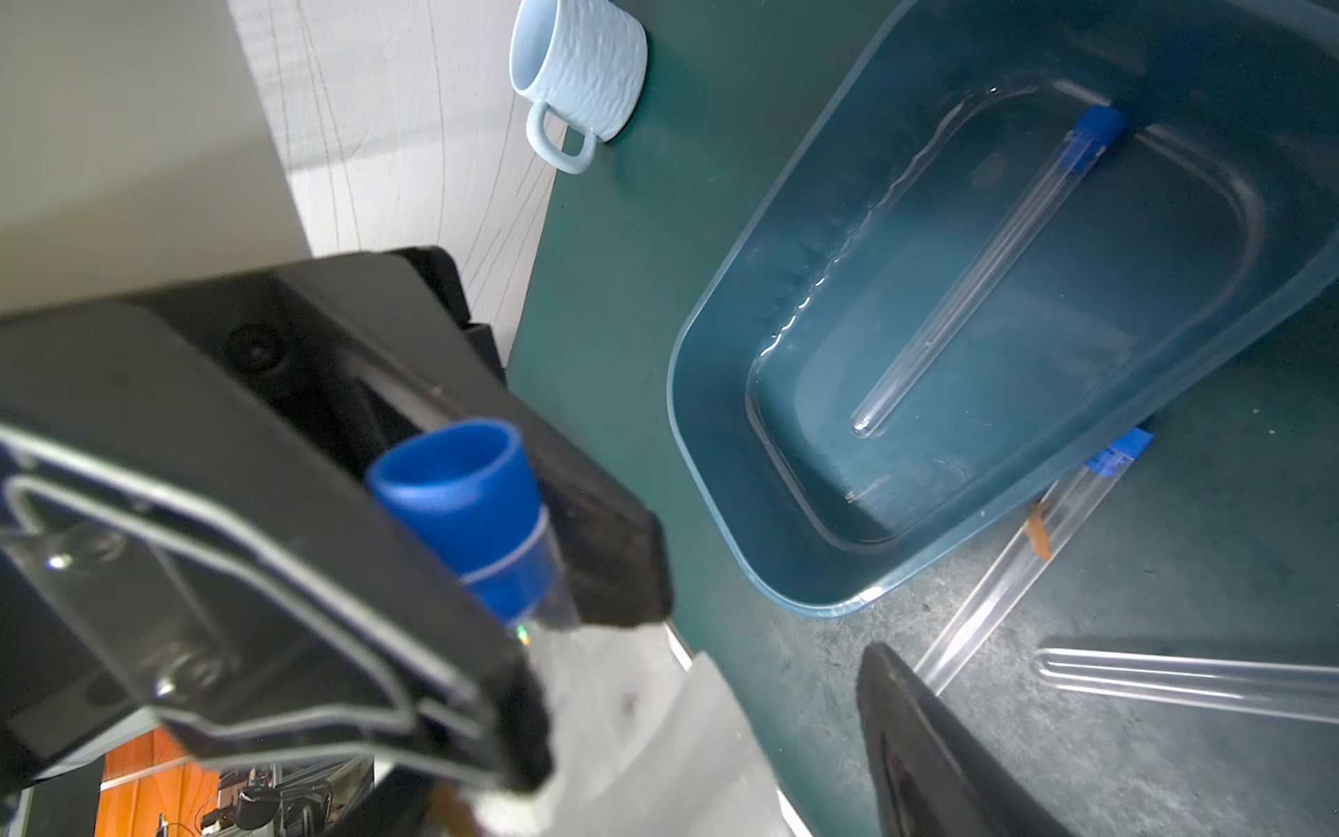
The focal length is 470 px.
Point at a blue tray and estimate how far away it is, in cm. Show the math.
Position in the image: (1188, 248)
Edges: (867, 49), (1134, 424)
Apparent size = √((1134 - 867)² + (424 - 49)²) = 460 px
True size ≈ 16.4 cm
Depth = focal length × true size / apparent size = 470 × 16.4 / 460 = 16.8 cm
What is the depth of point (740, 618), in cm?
31.4
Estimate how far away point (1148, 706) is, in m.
0.176
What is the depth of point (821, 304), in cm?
27.9
